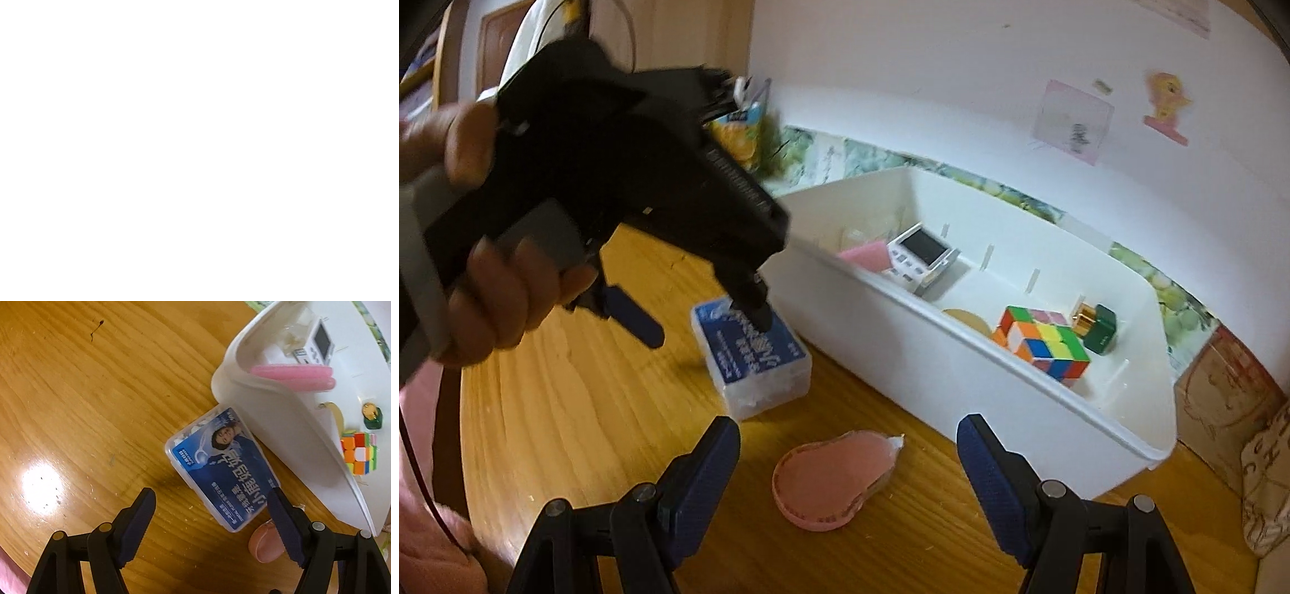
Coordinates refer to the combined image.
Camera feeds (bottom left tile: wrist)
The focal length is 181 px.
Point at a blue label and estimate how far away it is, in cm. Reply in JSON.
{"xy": [220, 467], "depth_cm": 12.4}
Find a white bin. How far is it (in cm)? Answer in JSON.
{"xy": [270, 411], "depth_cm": 10.6}
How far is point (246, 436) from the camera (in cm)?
13.0
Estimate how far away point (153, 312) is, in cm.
13.9
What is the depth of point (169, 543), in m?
0.14
